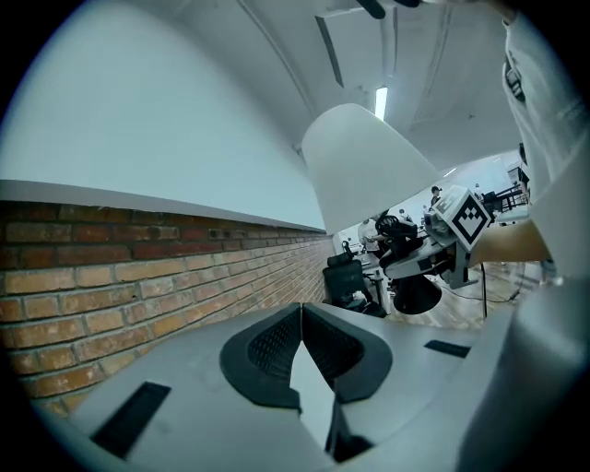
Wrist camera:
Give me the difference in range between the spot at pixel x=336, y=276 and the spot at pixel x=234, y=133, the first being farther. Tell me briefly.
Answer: Estimated 1.04 m.
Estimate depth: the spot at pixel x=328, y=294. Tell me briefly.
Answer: Depth: 1.64 m.
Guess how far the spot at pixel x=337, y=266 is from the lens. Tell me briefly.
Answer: 1.77 m, roughly.
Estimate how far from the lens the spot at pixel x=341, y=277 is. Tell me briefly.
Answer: Estimated at 1.66 m.
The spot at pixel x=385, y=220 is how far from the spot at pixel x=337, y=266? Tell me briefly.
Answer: Roughly 1.64 m.
